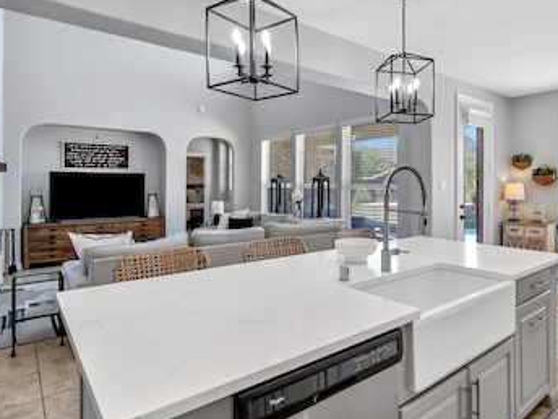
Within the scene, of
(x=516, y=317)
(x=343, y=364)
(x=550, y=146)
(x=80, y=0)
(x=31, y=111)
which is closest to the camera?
(x=343, y=364)

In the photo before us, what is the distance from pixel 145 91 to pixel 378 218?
4.69 meters

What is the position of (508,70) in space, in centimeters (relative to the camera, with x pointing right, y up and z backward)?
(257, 155, -401)

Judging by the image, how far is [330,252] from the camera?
94.5 inches

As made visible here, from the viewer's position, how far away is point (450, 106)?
4335 millimetres

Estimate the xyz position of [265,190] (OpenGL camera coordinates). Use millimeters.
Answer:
(-196, 403, -8216)

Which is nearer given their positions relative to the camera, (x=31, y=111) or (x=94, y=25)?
(x=94, y=25)

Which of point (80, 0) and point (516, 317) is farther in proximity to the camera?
point (80, 0)

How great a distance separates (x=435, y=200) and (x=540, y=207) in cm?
195

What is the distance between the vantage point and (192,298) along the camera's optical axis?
1565 mm

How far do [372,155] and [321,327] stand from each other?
4711 mm

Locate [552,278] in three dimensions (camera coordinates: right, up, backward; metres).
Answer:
(1.56, -0.39, -2.07)

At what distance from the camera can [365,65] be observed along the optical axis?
12.0 feet

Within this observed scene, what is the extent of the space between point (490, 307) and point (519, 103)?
188 inches

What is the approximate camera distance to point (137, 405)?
840 mm

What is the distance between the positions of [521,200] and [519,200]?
2 cm

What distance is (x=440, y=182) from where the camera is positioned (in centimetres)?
426

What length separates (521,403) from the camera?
6.14 feet

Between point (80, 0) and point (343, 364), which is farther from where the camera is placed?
point (80, 0)

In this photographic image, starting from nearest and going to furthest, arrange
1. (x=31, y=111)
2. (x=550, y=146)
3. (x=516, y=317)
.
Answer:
(x=516, y=317), (x=550, y=146), (x=31, y=111)

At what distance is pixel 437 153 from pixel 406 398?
135 inches

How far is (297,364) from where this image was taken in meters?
1.01

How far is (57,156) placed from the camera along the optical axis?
7.47 meters
